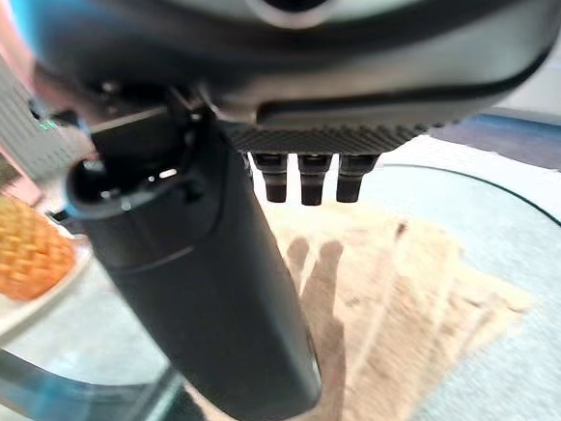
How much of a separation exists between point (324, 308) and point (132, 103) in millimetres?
167

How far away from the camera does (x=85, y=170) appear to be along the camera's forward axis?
5.6cm

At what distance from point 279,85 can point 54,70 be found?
3.5 centimetres

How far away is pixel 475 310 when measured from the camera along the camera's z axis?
0.17m

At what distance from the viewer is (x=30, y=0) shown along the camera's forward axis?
0.140 ft

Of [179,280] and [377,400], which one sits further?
[377,400]

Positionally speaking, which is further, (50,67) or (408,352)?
(408,352)

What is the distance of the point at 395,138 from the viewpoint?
2.61 inches

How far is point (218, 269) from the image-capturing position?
6.2 cm

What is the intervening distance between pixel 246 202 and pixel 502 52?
0.05 meters

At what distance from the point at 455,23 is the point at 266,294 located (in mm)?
63

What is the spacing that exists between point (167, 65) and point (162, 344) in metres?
0.06

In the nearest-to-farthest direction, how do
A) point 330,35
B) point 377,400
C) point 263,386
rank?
point 330,35
point 263,386
point 377,400

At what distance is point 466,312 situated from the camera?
0.17m

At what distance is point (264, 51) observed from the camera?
44 millimetres

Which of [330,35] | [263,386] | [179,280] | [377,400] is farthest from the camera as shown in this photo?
[377,400]

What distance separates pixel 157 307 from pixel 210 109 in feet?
0.14

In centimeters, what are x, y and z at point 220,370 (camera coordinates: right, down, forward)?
(-1.7, 4.5, 8.1)

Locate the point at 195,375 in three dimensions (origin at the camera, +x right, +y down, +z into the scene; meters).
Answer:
(-0.024, 0.046, 0.081)

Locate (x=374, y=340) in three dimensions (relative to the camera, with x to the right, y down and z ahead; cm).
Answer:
(5.4, 7.5, 16.6)

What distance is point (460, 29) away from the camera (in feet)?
0.12

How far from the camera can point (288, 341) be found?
8.5cm

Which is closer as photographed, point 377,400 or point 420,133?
point 420,133
